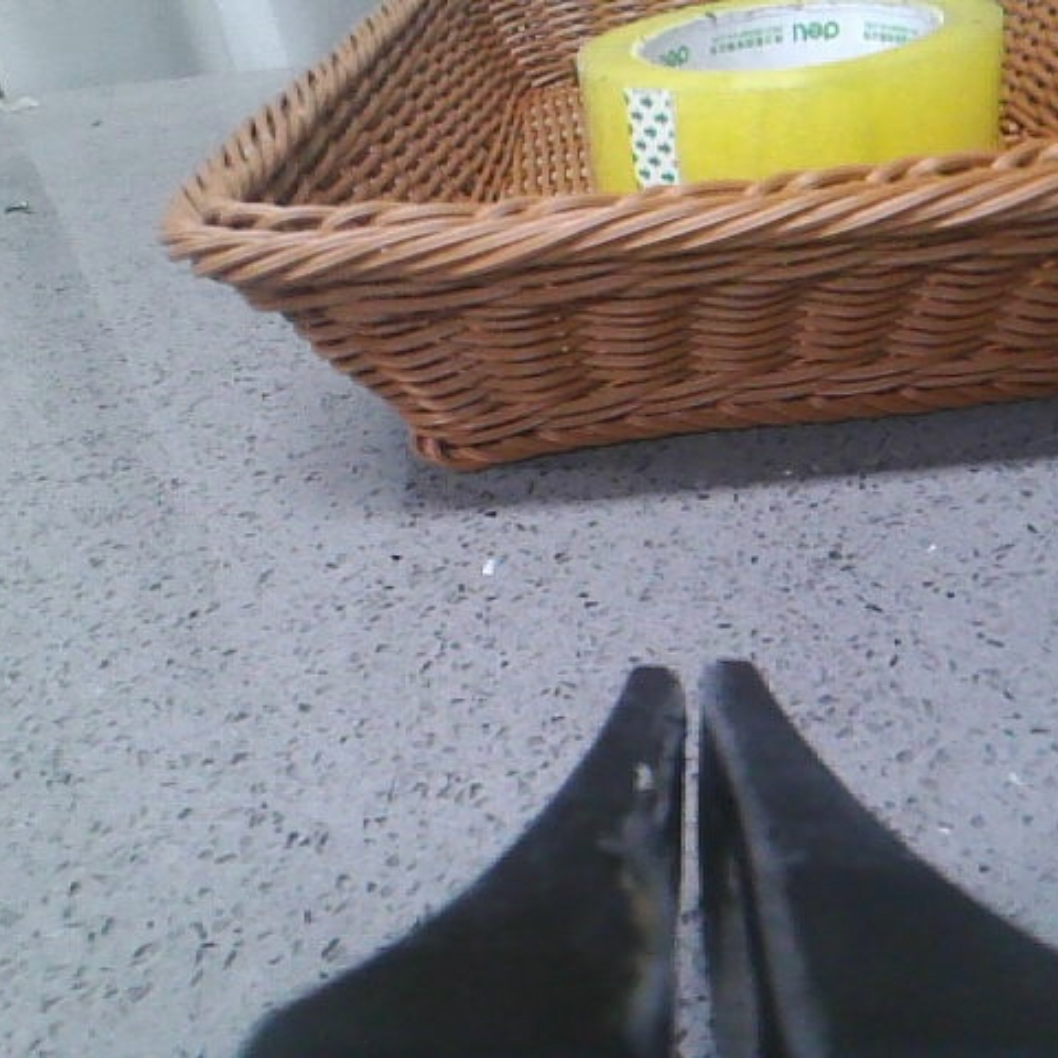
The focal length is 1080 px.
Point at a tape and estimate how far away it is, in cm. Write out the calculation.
Position in the image: (792, 89)
Edges: (582, 105), (1001, 67)
Apparent span = √((1001 - 582)² + (105 - 67)²) = 421 px
Real span ≈ 10.4 cm
Distance from the camera = focal length · real span / apparent span = 1080 · 10.4 / 421 = 26.7 cm
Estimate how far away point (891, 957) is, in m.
0.060
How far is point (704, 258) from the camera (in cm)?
18.8
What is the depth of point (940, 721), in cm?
17.4
